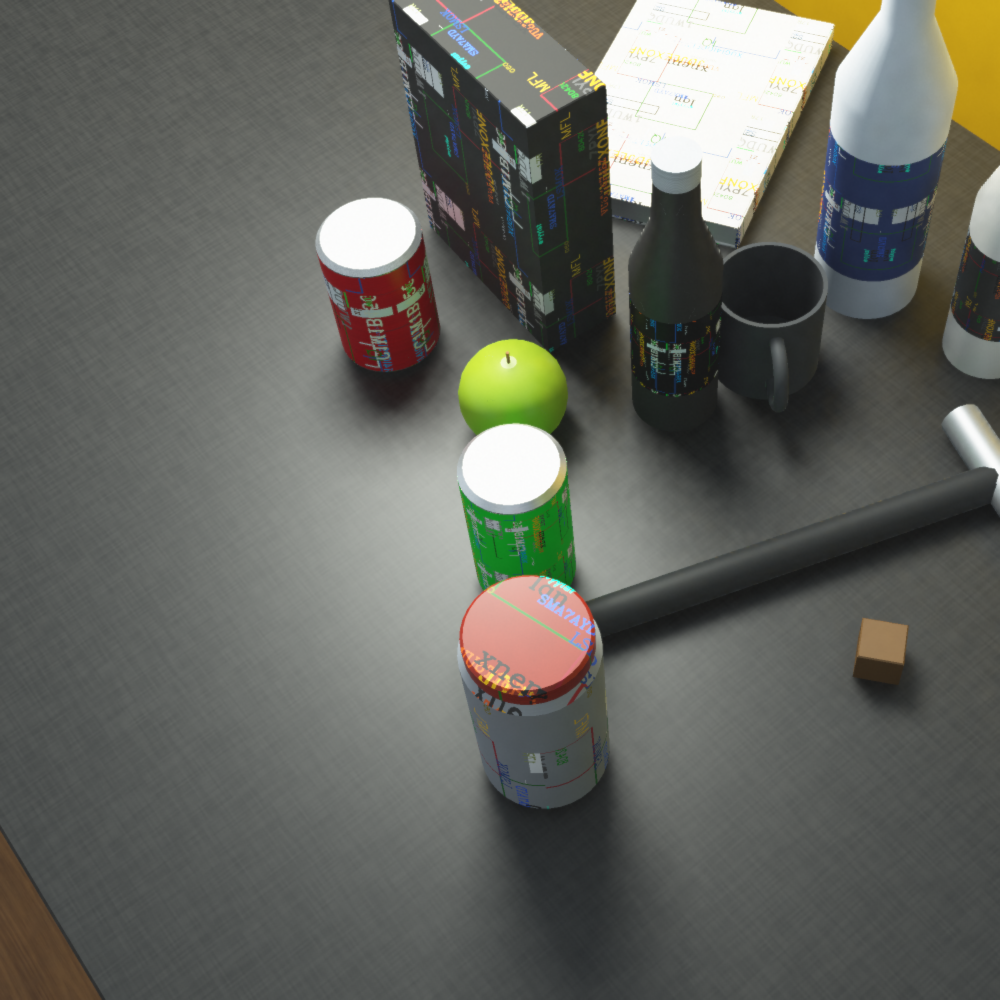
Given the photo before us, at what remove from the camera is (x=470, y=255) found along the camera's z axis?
1.129 meters

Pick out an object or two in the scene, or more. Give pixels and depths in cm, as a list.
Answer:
- book (709, 99): 119.5 cm
- can (517, 505): 87.5 cm

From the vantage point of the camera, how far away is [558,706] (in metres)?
0.787

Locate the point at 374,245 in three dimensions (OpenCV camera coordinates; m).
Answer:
(-0.085, -0.173, 1.018)

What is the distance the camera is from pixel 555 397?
100.7 centimetres

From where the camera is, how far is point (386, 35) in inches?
51.57

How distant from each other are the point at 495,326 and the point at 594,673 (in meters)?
0.390

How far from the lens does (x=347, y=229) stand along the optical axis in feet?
3.375

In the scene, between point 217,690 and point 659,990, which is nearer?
point 659,990

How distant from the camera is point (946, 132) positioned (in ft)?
3.151

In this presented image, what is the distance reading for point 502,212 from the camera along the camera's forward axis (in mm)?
1024

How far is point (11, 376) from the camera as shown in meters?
1.129

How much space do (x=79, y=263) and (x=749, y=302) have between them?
52.8 centimetres

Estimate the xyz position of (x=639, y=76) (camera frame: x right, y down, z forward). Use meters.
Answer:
(0.114, -0.345, 1.218)

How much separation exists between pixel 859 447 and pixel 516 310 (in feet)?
0.881

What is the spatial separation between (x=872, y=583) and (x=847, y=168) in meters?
0.272

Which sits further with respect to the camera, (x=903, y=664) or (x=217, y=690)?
(x=217, y=690)

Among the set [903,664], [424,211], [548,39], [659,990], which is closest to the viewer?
[659,990]
